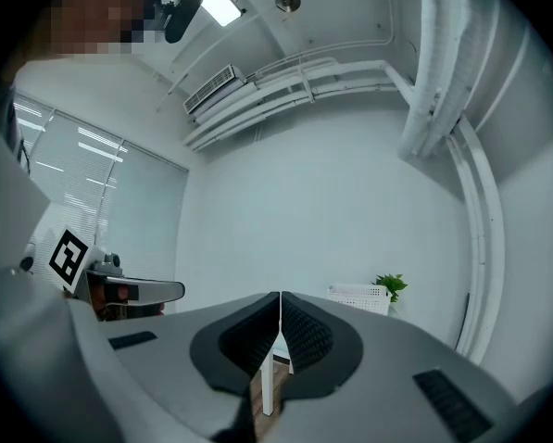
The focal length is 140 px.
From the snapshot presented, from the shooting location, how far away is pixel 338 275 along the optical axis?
3.408 feet

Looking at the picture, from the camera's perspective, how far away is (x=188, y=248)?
1.908m

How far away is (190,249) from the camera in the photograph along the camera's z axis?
6.334ft

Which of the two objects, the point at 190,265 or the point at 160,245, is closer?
the point at 160,245

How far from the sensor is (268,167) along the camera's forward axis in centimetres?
160.3

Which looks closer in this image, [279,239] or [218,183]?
[279,239]

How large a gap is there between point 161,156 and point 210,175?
81.9 cm

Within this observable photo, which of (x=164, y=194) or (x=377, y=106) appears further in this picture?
(x=164, y=194)

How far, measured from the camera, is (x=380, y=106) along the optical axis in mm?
1079

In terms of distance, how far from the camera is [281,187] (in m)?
1.462

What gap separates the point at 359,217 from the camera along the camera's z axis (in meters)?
1.050

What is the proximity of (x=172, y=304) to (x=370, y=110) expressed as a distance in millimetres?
3672

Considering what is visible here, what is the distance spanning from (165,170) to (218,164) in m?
0.823

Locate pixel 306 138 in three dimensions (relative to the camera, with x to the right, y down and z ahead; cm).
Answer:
(33.4, -95.4, 144.0)

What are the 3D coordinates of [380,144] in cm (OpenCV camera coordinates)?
(99.4, -75.1, 104.7)

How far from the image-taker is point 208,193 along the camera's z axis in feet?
6.804

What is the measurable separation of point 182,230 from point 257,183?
134.9 cm

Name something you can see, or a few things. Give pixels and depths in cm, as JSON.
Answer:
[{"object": "basket", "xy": [361, 297], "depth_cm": 59.1}]
